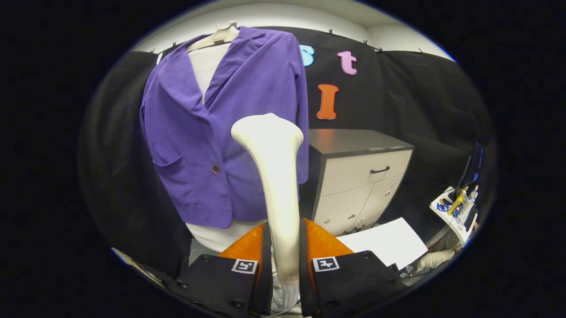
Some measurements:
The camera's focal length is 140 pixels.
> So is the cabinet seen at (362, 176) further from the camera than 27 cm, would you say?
yes
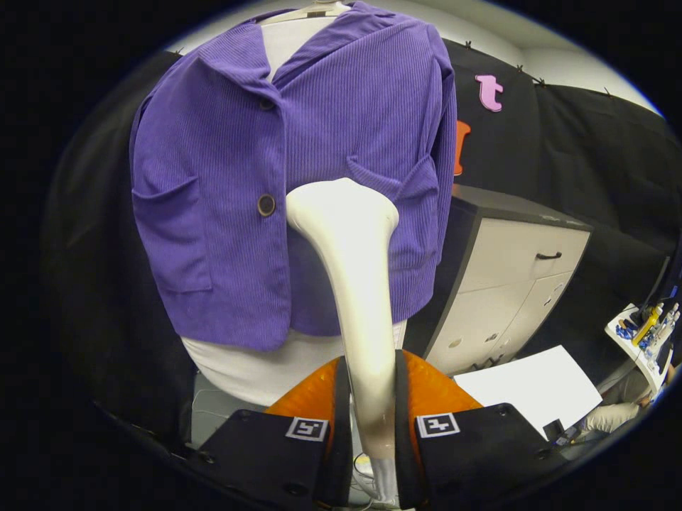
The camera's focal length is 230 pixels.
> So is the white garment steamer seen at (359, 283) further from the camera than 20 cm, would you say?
no
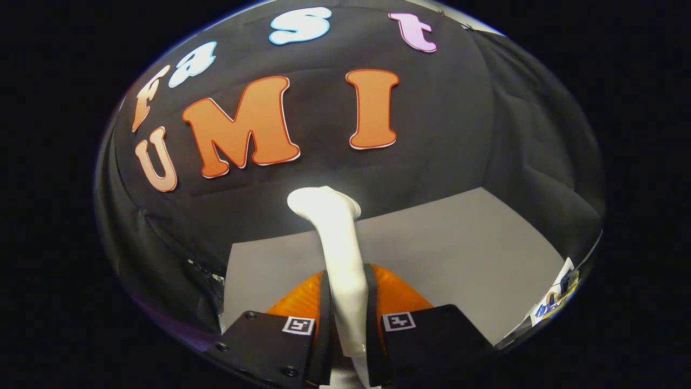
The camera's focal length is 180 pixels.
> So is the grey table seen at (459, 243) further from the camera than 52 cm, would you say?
no
